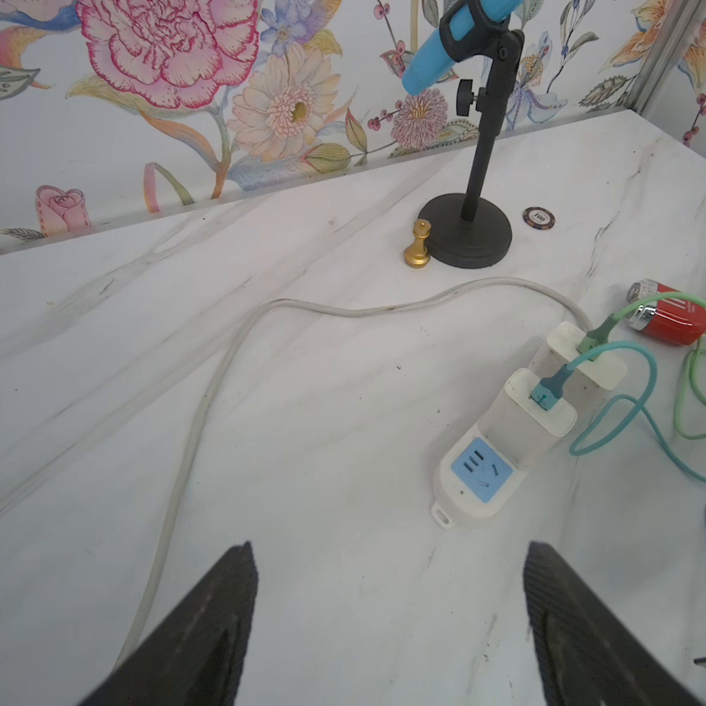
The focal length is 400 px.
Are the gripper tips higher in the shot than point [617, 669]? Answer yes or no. yes
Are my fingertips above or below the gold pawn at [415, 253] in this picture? below
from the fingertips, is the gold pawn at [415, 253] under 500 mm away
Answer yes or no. yes
